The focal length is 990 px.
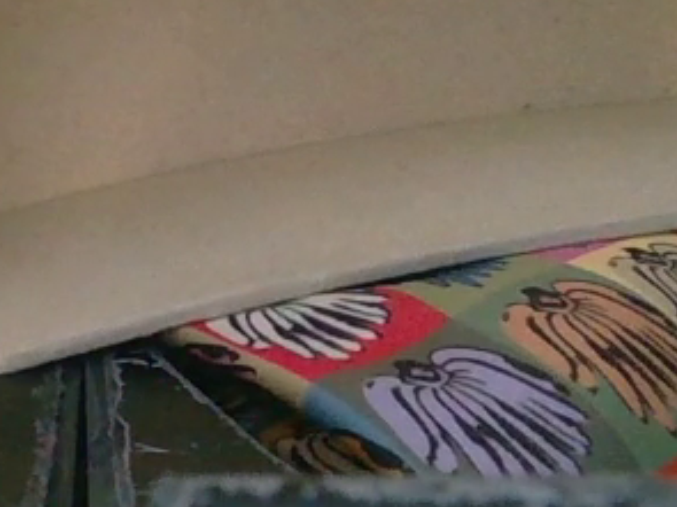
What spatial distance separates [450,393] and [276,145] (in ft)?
0.194

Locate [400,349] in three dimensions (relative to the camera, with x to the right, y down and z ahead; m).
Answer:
(0.006, 0.010, 0.111)

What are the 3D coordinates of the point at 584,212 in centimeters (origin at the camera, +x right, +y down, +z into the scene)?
(3.0, -0.6, 13.7)

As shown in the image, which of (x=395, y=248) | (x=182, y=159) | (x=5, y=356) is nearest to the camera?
(x=5, y=356)

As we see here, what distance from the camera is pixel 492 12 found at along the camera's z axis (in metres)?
0.159

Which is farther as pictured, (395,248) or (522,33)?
(522,33)

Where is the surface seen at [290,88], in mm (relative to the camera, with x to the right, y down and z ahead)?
(-8, -25, 150)

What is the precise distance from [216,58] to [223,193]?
20 mm

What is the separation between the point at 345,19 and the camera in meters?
0.149

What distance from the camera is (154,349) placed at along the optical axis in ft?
0.363

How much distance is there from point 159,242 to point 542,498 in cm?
9.6

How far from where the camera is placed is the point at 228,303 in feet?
0.380

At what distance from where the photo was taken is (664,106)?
0.569 ft

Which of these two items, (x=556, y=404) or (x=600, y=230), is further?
(x=600, y=230)

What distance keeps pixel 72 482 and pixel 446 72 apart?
10.4cm

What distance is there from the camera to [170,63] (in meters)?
0.141

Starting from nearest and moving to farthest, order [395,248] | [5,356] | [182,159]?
[5,356], [395,248], [182,159]

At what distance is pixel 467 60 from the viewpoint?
16.1 cm

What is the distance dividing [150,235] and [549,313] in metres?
0.049

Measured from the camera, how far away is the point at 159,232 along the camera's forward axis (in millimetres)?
130

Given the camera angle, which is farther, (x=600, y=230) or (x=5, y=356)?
(x=600, y=230)

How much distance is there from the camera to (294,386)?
0.105m

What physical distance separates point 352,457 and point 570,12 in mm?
93
